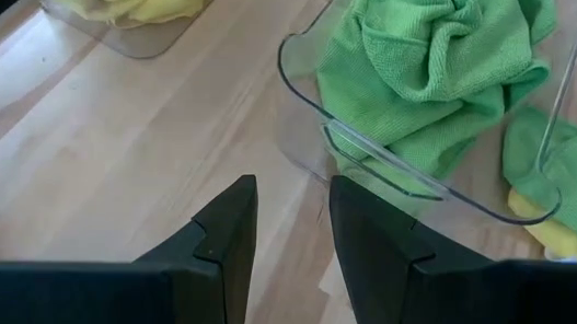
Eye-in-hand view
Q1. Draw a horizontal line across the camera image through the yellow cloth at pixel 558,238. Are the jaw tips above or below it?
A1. above

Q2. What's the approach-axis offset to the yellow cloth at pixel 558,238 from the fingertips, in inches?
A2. ~5.1 in

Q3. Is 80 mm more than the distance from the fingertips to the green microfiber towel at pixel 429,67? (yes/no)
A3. no

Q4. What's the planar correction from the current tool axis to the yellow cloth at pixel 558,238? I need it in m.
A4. 0.213 m to the right, 0.112 m down

